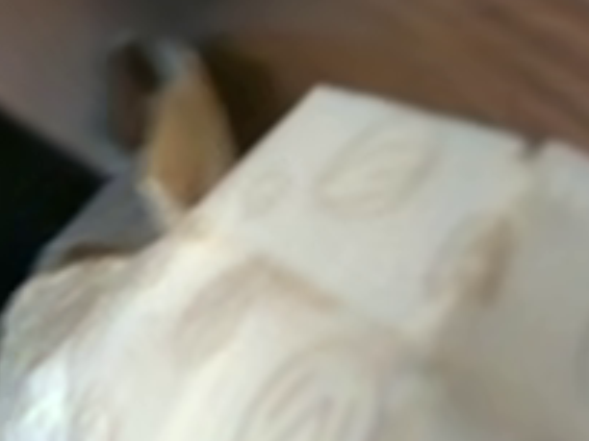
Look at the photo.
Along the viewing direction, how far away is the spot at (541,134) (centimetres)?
13.4
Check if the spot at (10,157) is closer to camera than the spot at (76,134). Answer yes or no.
Yes.
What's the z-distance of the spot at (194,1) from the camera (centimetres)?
20.3
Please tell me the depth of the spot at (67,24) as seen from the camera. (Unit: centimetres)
25.5
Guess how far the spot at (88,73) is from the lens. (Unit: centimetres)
24.6
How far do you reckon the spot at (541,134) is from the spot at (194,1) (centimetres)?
9.5
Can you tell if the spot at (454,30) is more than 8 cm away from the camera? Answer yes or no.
Yes.
